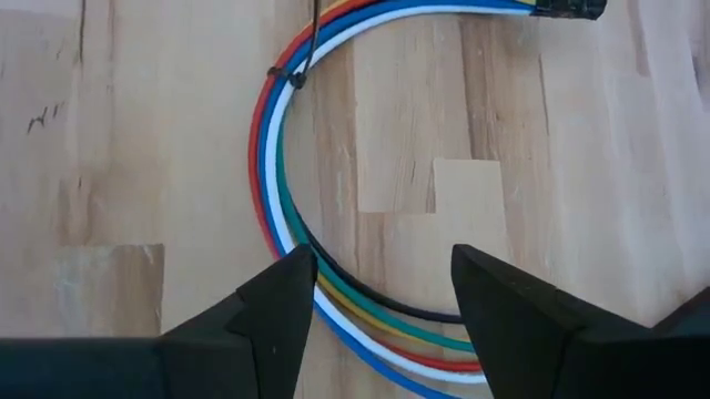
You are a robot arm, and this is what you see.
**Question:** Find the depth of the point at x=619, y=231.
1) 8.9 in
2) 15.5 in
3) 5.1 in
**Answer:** 1) 8.9 in

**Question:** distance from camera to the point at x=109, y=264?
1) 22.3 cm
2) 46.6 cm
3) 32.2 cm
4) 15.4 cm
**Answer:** 4) 15.4 cm

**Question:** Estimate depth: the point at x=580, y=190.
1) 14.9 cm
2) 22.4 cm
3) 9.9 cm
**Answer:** 2) 22.4 cm

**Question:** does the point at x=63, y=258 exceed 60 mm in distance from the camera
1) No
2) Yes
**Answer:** 2) Yes

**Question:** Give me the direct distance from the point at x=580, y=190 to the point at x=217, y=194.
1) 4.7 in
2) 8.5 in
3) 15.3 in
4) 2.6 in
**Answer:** 2) 8.5 in

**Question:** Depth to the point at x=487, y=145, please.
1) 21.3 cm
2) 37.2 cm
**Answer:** 1) 21.3 cm

